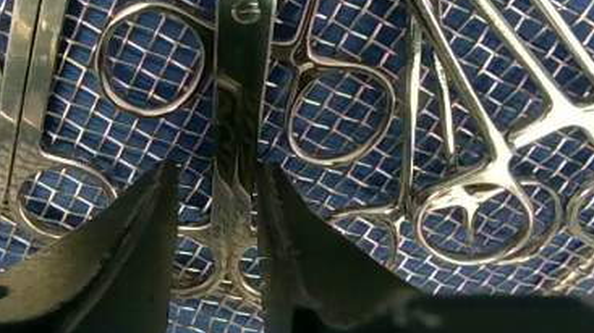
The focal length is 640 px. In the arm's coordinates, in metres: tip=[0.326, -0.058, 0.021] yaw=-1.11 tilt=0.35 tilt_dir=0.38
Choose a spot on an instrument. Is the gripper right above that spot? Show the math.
Instrument: pixel (8, 152)
Going straight down, the gripper lands at: (219, 172)
Offset right in the picture: about -0.049 m
Offset up in the picture: about 0.004 m
Picture right, in the arm's axes = (cos(yaw), sin(yaw)) = (cos(-1.11), sin(-1.11)) = (0.445, -0.896)
Picture up, in the arm's axes = (-sin(yaw), cos(yaw)) = (0.896, 0.445)
Move = offset right * picture right + offset up * picture up = -0.049 * (0.445, -0.896) + 0.004 * (0.896, 0.445) = (-0.018, 0.046) m
New position = tip + move = (0.326, -0.058) + (-0.018, 0.046) = (0.308, -0.012) m
Distance to move = sqrt((-0.018)^2 + 0.046^2) = 0.049 m
Lined up (within 0.02 m)? 0.049 >= 0.02, so no
